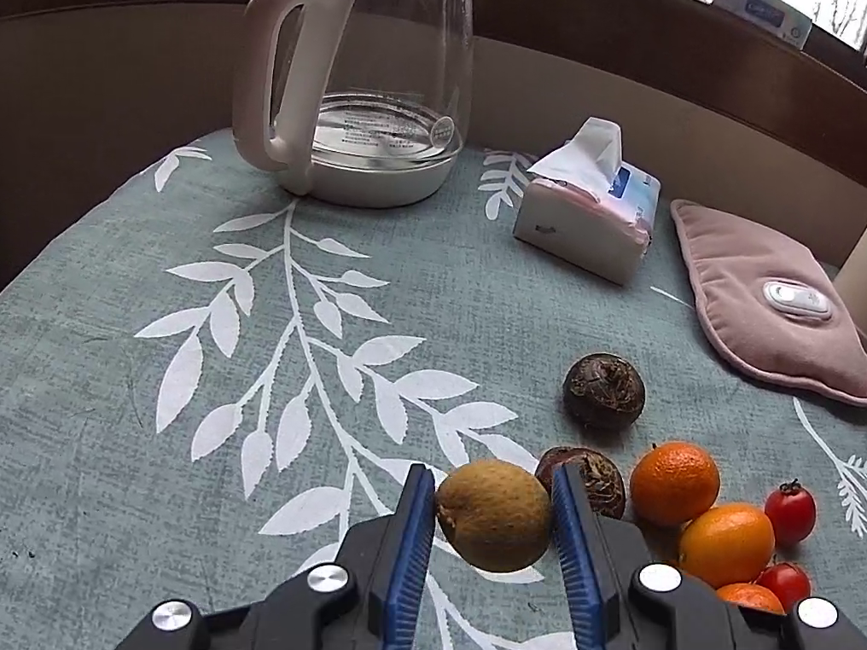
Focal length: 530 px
If the arm picks up objects in order from the right of the image to the left, which does it grab first, the small red tomato at (789, 507) or the tissue pack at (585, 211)? the small red tomato
Suppose the tissue pack stays put and the small red tomato at (789, 507) gets nudged away from it. Seen from the camera, does the small red tomato at (789, 507) slide left or right? right
